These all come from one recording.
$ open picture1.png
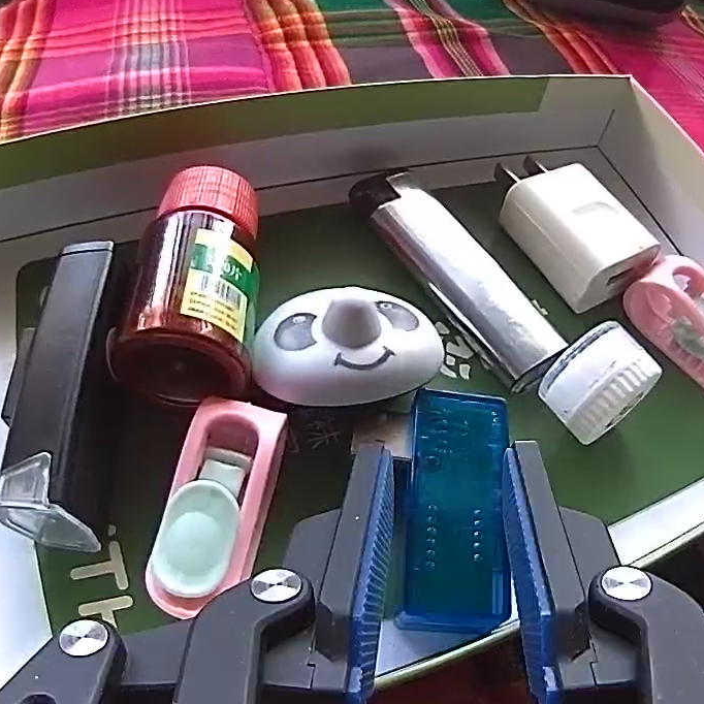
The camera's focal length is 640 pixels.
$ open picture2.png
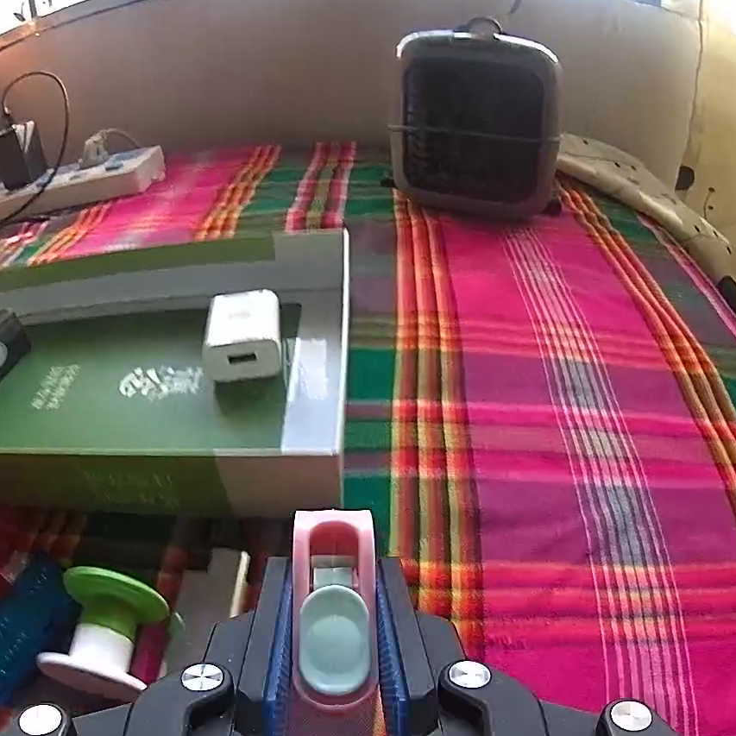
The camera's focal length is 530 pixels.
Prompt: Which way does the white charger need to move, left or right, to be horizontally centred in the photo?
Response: right

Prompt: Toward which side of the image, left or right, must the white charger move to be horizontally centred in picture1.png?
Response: left

